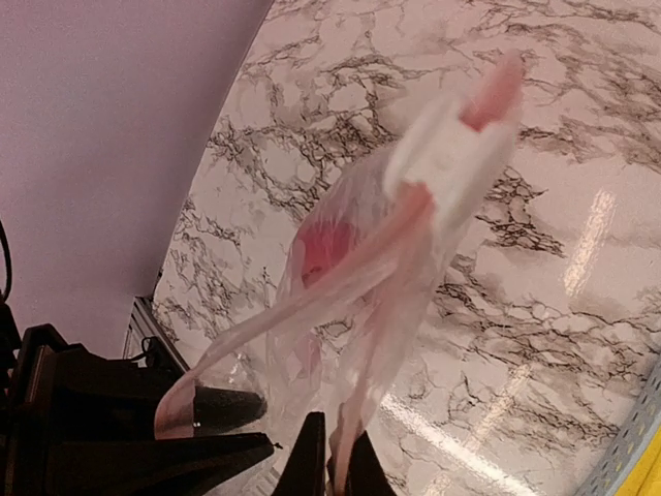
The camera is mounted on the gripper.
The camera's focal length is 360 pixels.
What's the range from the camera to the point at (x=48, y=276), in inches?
20.2 inches
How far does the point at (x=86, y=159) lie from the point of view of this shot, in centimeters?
49.5 centimeters
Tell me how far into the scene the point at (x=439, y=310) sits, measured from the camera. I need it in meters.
0.307 meters
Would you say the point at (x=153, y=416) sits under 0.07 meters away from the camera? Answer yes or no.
no
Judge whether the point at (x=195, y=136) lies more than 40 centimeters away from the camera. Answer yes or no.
yes
